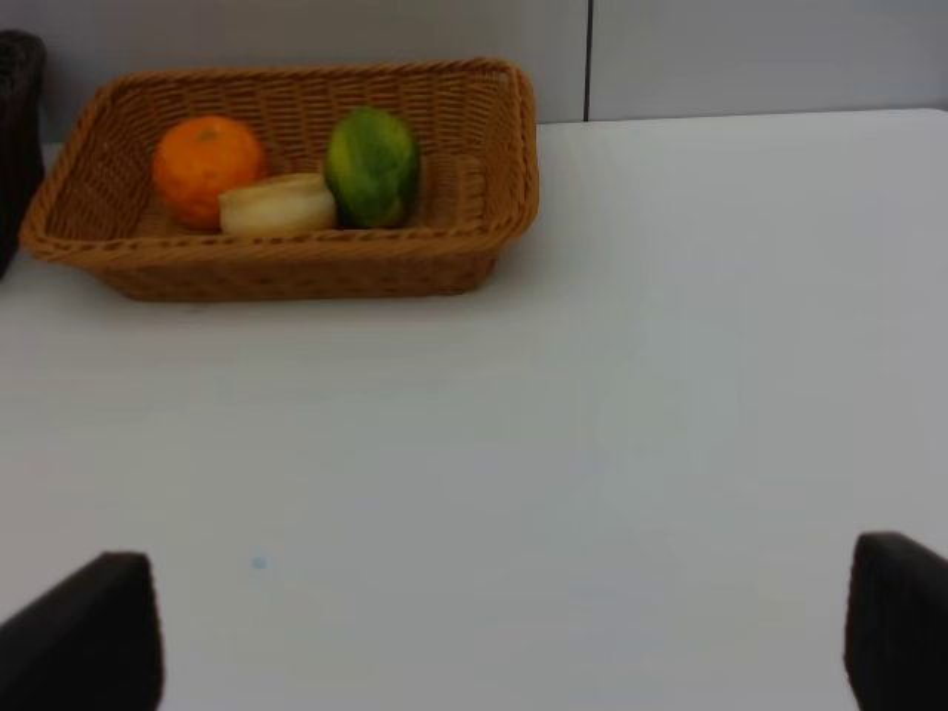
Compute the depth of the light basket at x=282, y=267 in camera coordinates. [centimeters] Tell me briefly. The light basket at x=282, y=267 sits 52.6 centimeters from the camera.
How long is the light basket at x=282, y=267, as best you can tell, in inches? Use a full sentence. In the real world, the longest dimension of the light basket at x=282, y=267 is about 11.8 inches.
